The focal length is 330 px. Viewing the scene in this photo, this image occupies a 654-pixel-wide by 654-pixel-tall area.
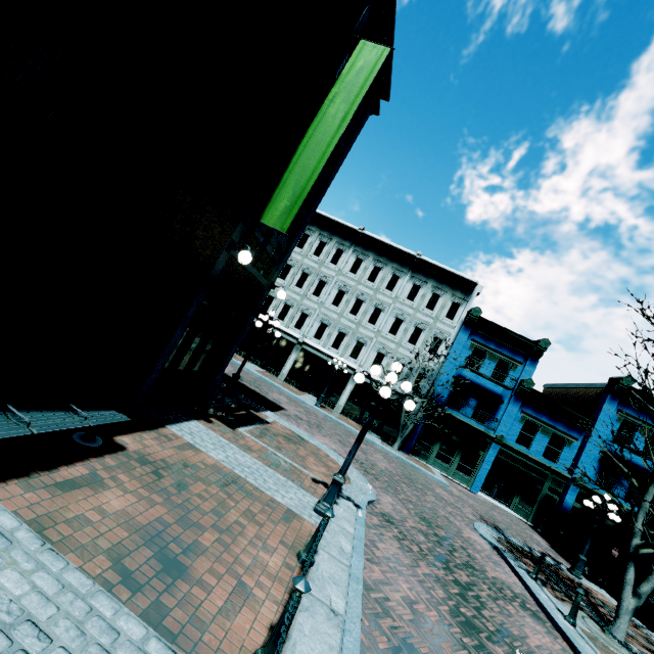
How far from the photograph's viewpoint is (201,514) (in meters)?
5.02

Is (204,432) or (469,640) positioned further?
(204,432)

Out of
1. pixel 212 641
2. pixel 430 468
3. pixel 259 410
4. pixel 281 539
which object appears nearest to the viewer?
pixel 212 641

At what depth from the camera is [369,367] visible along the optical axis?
24.8m

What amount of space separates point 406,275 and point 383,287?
1.96m

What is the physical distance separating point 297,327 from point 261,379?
239 inches

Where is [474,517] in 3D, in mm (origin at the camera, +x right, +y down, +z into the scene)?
(6897, 8902, 15273)

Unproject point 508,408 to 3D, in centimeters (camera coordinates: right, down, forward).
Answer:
(1245, 557, 2244)

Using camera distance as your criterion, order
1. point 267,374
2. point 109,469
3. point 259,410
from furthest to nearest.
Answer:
point 267,374, point 259,410, point 109,469

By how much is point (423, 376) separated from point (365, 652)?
69.0 feet

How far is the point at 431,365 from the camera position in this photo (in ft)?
79.2

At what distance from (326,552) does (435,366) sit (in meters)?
20.1

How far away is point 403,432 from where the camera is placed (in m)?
23.7

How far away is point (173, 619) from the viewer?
3244 millimetres

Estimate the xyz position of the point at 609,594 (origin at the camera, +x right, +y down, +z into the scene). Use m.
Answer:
(12.64, 11.96, 14.63)

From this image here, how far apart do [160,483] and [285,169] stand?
6.70m

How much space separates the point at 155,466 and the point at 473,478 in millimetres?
22275

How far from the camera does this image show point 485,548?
11.5 m

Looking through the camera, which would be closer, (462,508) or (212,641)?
(212,641)

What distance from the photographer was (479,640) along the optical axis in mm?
5902

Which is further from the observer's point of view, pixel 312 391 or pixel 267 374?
pixel 312 391

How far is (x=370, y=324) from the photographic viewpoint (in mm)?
25312

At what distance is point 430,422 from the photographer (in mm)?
22422
